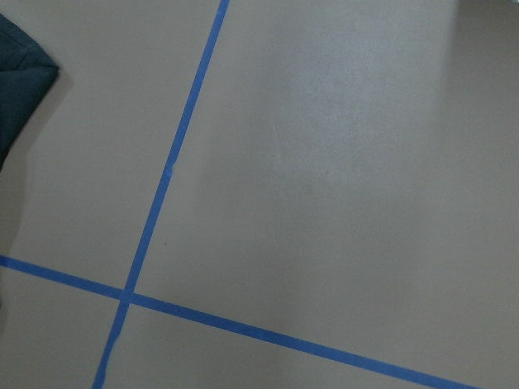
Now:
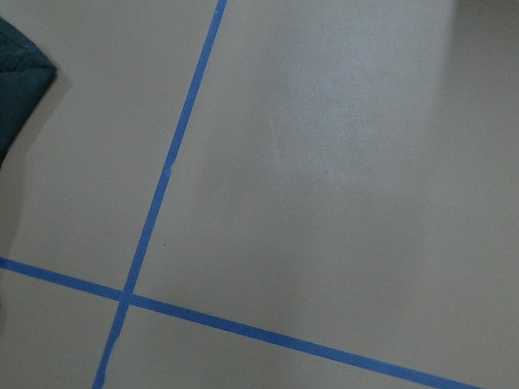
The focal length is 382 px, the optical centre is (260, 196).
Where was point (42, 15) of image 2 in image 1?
[44, 14]
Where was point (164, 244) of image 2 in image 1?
[164, 244]
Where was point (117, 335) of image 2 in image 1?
[118, 334]
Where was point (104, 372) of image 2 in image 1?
[104, 370]
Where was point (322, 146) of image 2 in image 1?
[323, 147]
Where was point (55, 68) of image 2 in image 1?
[57, 68]
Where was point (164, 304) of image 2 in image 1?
[164, 303]
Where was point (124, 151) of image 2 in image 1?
[125, 150]
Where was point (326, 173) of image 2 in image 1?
[327, 173]
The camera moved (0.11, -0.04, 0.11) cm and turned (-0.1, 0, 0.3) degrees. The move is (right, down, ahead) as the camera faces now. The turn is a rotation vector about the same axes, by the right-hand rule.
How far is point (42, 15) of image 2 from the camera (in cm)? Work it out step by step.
Match in image 1: (44, 14)
Lens distortion: small
Corrected for the turn = (44, 14) rotated by (0.1, 0, -0.3) degrees = (43, 14)
Parallax in x = 43 - 42 = 1 px, too small to triangulate
Estimated depth ≈ 43.6 cm
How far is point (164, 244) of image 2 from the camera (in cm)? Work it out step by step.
Match in image 1: (164, 244)
Lens distortion: small
Corrected for the turn = (164, 244) rotated by (0.1, 0, -0.3) degrees = (164, 244)
Parallax in x = 164 - 164 = 0 px, too small to triangulate
Estimated depth ≈ 37.2 cm
